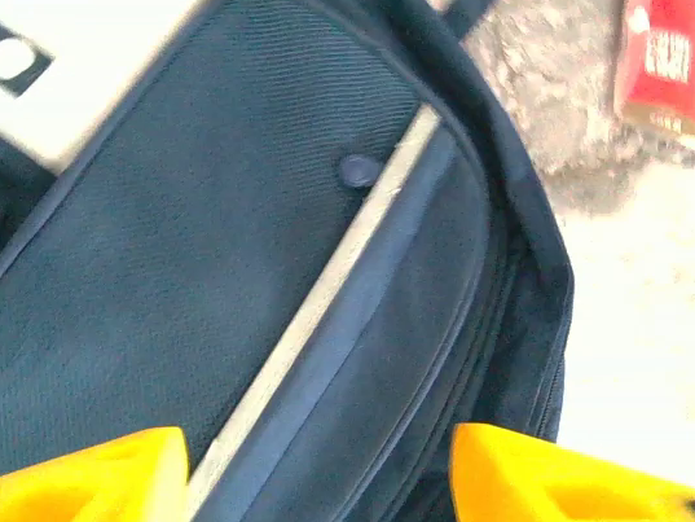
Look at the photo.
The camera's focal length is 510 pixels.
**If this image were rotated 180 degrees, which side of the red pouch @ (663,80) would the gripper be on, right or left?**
right

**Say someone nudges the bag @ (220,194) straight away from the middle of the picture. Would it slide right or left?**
left

